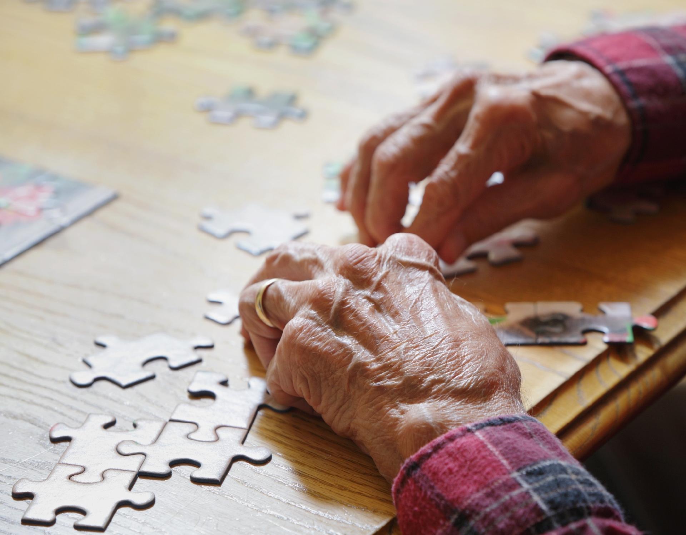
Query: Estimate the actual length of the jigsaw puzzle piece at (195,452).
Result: 0.049 m
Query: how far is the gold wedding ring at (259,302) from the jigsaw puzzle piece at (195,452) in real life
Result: 0.058 m
